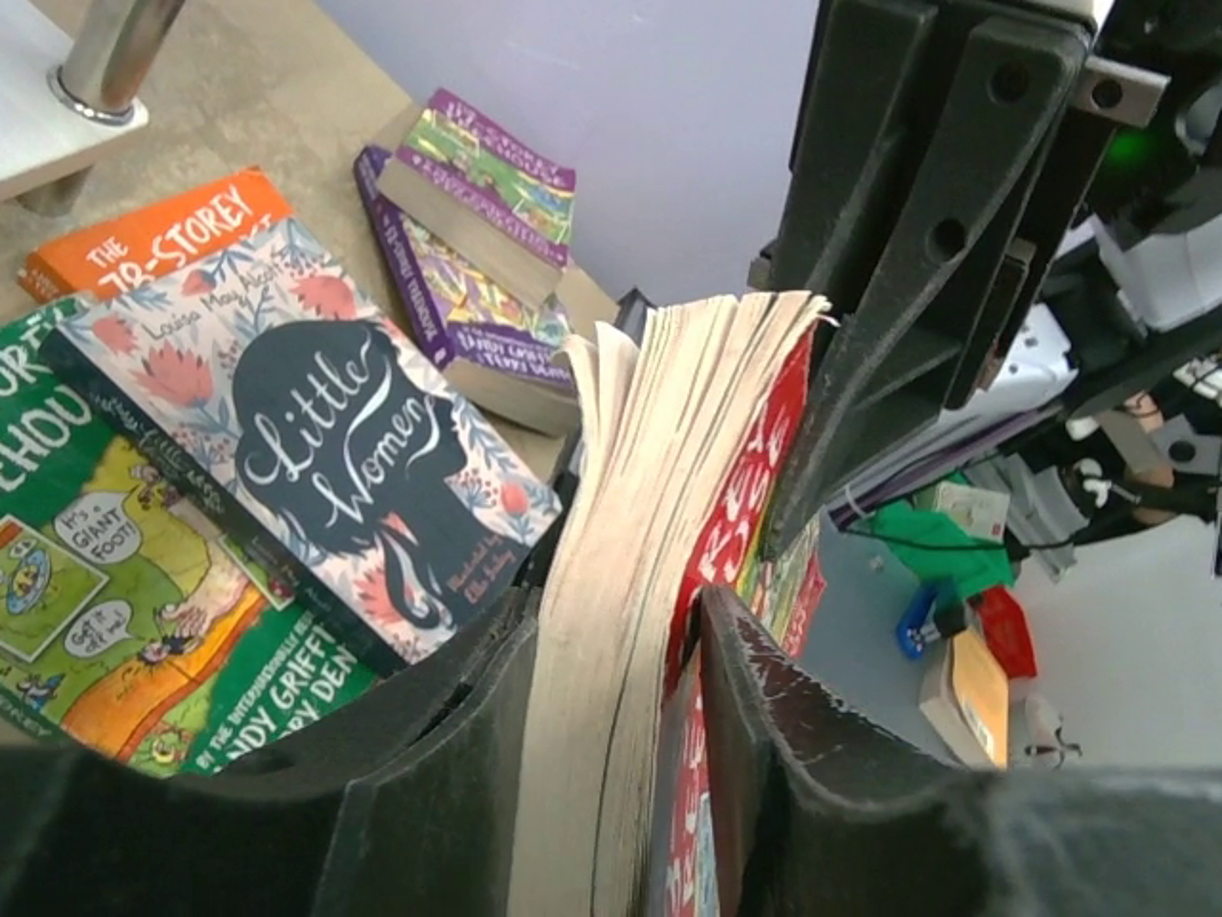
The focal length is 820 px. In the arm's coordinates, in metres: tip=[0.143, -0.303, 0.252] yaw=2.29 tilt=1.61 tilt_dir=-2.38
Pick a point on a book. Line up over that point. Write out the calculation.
Book: at (245, 363)
Spot straight below the gripper: (622, 604)
Gap right in the picture ≈ -0.061 m
Gap up in the picture ≈ 0.190 m
Picture right, in the arm's axes = (cos(yaw), sin(yaw)) = (cos(2.29), sin(2.29)) = (-0.659, 0.752)
Picture up, in the arm's axes = (-sin(yaw), cos(yaw)) = (-0.752, -0.659)
Move = gap right × picture right + gap up × picture up = -0.061 × (-0.659, 0.752) + 0.190 × (-0.752, -0.659) = (-0.103, -0.171) m
Goal = tip + move = (0.143, -0.303) + (-0.103, -0.171) = (0.040, -0.474) m
Distance to move = √((-0.103)² + (-0.171)²) = 0.200 m
Lined up to begin with (within 0.02 m)? 0.200 ≥ 0.02, so no
